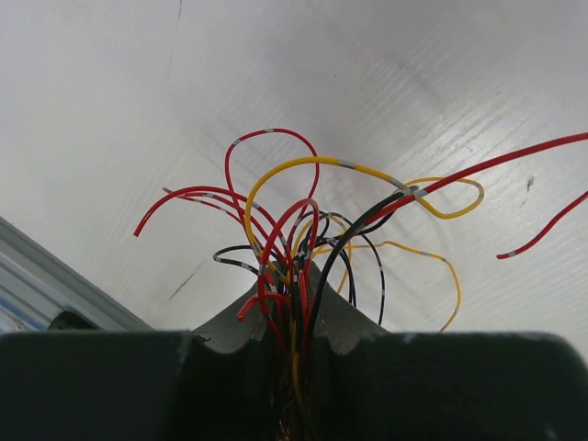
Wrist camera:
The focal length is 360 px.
<question>How far away from the viewer does pixel (x=156, y=294) sit (mm)?</question>
<answer>276</answer>
<question>Check which of pixel (x=507, y=286) and pixel (x=351, y=27) is farther from the camera.</question>
<answer>pixel (x=507, y=286)</answer>
<question>Which lies at the greater depth: pixel (x=43, y=103) or pixel (x=322, y=117)?</question>
<answer>pixel (x=43, y=103)</answer>
<question>How far away from the viewer does pixel (x=413, y=282) sit (mm)?</question>
<answer>214</answer>
<question>Give the depth of pixel (x=424, y=54) relative to the camera. (in mm)</question>
<answer>154</answer>
